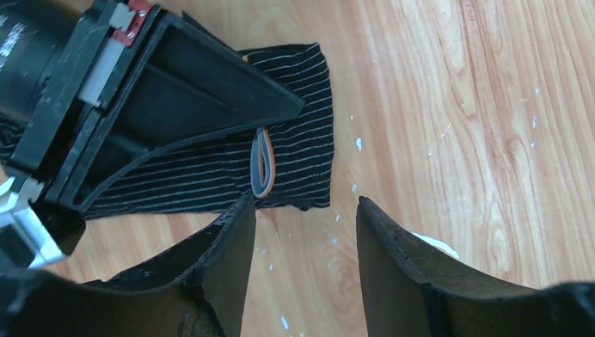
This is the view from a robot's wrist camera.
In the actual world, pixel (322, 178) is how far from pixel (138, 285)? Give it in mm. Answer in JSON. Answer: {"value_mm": 161}
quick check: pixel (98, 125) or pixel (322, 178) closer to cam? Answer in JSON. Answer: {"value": "pixel (98, 125)"}
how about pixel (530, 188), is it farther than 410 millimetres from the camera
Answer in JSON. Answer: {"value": false}
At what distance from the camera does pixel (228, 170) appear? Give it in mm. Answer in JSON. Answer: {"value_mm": 230}
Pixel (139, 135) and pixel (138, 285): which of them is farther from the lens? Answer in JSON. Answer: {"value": "pixel (139, 135)"}
